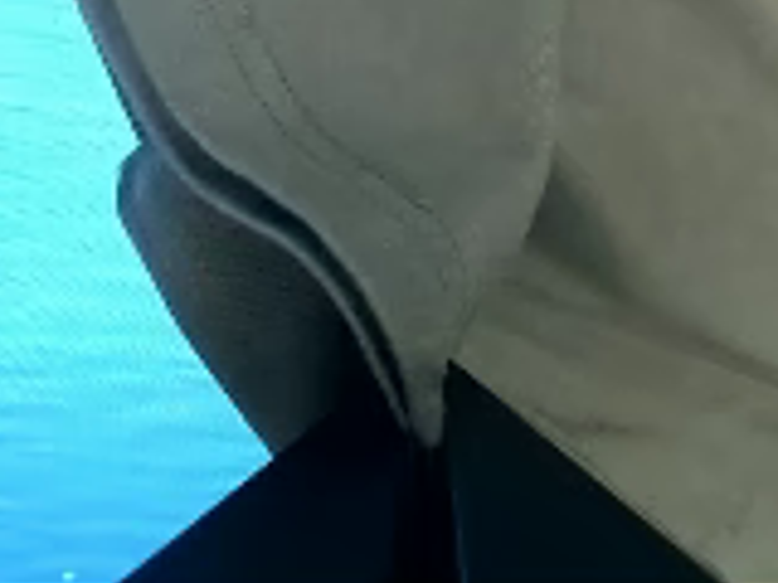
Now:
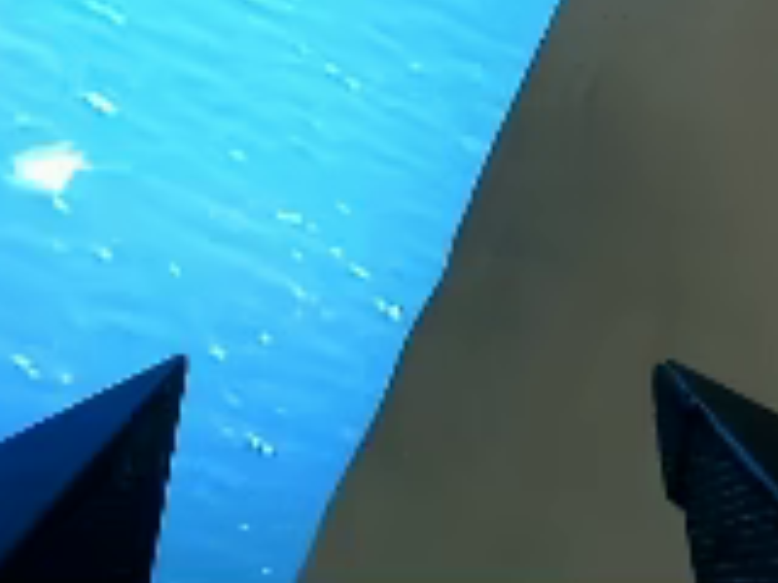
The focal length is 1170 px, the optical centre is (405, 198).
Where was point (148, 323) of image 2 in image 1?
out of view
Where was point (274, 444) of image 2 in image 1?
out of view
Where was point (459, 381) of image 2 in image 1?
out of view
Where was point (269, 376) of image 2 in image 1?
out of view
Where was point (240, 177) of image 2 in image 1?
out of view
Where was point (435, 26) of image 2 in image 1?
out of view
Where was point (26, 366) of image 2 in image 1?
out of view
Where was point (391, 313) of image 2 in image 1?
out of view
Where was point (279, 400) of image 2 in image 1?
out of view
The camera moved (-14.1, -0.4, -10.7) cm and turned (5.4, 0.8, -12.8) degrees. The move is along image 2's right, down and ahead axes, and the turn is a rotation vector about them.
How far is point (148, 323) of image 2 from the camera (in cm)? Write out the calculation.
In image 1: out of view, so can't triangulate
Depth: about 31.2 cm
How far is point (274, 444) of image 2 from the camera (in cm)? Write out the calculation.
In image 1: out of view, so can't triangulate
Depth: about 33.3 cm
